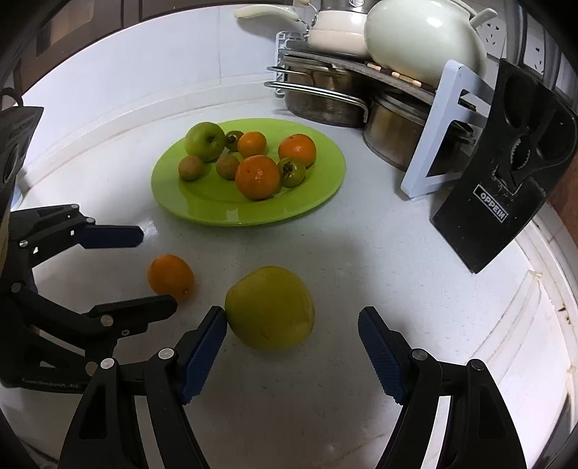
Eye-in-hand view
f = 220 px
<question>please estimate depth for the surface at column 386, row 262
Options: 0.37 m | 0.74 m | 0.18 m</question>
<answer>0.18 m</answer>
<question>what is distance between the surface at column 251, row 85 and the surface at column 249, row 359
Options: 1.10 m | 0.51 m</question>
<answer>0.51 m</answer>
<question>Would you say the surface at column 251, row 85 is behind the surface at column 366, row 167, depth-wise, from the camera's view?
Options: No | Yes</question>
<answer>Yes</answer>
